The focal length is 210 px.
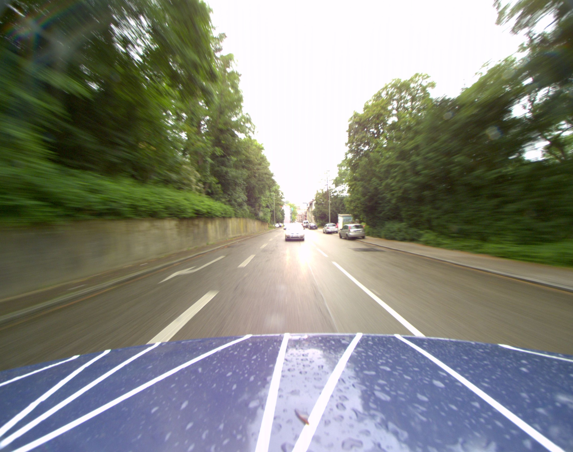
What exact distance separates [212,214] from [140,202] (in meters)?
7.57

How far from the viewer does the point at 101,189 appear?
7.03 m

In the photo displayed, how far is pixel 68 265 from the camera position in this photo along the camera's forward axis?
6036 millimetres

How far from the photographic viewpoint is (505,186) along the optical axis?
798 cm

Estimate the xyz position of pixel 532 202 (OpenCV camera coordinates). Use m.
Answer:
(8.30, -0.80, 7.22)

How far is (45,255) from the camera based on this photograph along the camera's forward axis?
5.49 meters

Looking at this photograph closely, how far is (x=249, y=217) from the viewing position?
31.8 m

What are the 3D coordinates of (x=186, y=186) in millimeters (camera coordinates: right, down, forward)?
(-6940, -2779, 14968)

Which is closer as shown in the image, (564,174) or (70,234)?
(70,234)

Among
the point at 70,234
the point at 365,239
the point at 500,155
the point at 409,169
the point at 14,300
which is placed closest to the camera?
the point at 14,300

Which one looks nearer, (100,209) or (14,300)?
(14,300)

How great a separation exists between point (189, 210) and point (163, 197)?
240 centimetres

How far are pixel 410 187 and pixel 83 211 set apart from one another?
1423cm

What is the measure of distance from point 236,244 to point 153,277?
36.4ft

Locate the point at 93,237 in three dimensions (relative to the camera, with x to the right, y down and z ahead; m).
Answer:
(-6.16, 0.38, 6.88)

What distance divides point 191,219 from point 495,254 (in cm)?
1515

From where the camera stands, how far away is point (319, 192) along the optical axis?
63.8m

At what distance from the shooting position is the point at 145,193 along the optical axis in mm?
9201

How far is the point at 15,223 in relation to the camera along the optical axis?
4.92 metres

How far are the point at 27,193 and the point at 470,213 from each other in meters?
14.8

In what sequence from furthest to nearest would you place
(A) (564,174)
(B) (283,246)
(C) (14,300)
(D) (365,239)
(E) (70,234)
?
(D) (365,239) → (B) (283,246) → (A) (564,174) → (E) (70,234) → (C) (14,300)

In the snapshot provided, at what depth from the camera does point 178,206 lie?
38.1 ft
